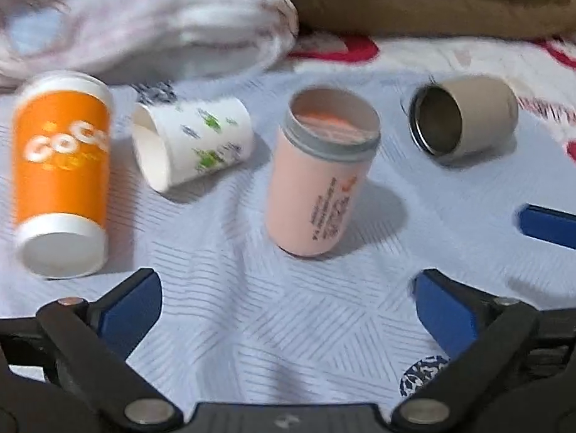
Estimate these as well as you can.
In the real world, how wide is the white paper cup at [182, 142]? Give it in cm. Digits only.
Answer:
5.7
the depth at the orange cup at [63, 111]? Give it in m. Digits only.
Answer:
0.301
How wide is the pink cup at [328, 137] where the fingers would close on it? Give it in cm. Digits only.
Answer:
5.7
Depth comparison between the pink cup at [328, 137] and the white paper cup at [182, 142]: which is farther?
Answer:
white paper cup
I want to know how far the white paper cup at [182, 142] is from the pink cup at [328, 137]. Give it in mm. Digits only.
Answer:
116
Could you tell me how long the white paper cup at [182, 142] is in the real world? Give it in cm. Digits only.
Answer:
9.9
